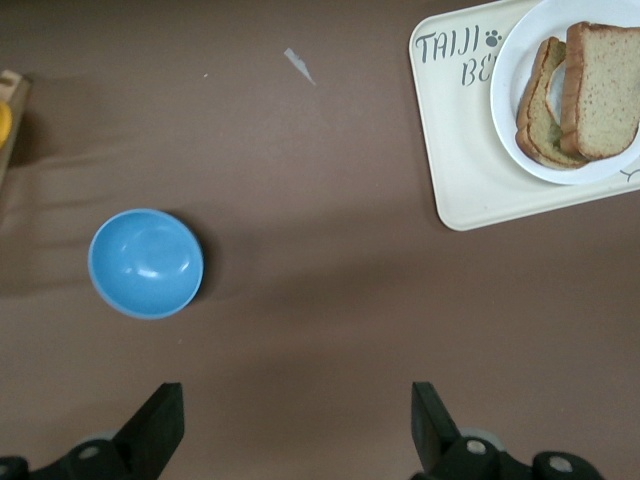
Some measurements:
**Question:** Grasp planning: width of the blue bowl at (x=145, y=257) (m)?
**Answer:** 0.131

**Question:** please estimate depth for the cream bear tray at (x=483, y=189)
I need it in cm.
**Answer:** 50.9

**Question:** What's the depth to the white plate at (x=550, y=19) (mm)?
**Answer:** 470

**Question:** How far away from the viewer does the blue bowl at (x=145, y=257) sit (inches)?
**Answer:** 19.6

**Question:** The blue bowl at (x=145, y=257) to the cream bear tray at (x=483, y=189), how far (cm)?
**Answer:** 44.9

